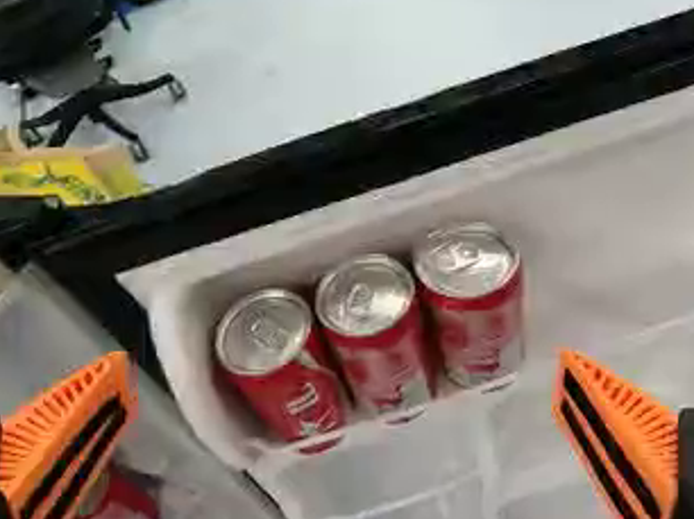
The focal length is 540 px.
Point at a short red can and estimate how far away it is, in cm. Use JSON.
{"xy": [273, 354], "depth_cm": 27.9}
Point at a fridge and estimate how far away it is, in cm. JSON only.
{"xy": [681, 173], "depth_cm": 30.4}
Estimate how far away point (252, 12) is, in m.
2.532
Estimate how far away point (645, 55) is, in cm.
24.9
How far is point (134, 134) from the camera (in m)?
1.937
